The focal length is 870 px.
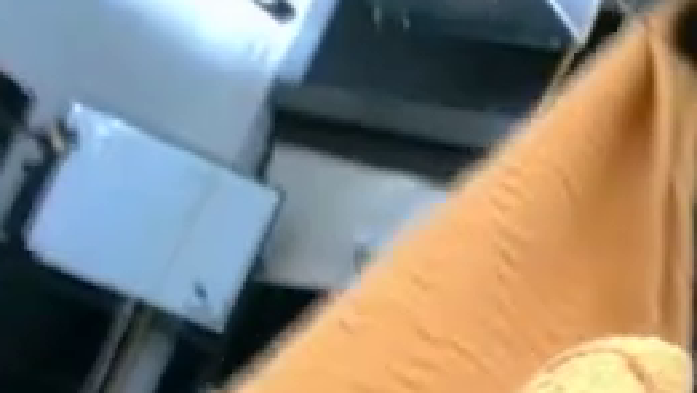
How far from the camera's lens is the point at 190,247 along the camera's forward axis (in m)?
4.498

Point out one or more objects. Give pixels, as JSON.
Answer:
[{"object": "towel", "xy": [599, 391]}]

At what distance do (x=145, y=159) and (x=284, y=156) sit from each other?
841mm

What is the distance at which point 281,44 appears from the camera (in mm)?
4715

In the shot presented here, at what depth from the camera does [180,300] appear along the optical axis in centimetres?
452.6

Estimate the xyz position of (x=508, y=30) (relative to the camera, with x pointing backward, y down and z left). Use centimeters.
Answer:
(-385.0, -72.6, -70.9)

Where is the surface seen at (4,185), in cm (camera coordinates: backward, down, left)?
(-344.3, -2.1, 119.8)

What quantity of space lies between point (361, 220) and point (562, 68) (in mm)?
1256

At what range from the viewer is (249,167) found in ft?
15.419

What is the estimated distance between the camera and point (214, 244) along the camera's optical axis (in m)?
4.566

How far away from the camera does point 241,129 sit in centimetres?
468.8

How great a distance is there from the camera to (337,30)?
4862mm

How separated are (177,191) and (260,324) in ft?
2.670

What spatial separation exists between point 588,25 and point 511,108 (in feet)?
2.052

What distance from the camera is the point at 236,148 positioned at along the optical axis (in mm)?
4702
